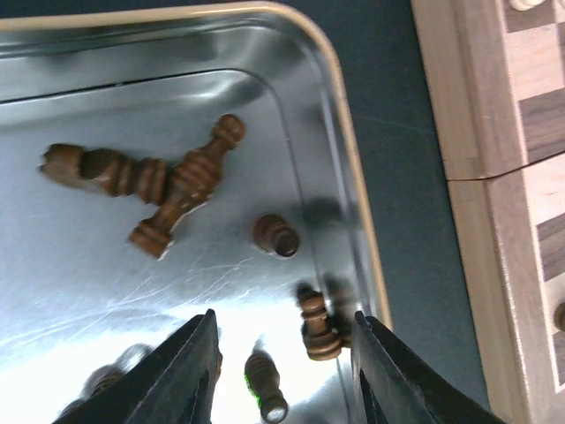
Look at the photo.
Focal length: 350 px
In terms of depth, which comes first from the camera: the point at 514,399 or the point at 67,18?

The point at 67,18.

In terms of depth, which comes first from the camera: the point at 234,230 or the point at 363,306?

The point at 363,306.

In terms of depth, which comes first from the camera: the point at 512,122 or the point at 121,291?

The point at 121,291.

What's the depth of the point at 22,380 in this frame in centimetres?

Roughly 12.1 cm.

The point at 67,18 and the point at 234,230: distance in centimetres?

Roughly 8.7 cm.

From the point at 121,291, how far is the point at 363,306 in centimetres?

Roughly 8.8 cm.

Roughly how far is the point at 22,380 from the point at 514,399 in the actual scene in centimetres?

Roughly 22.4 cm.

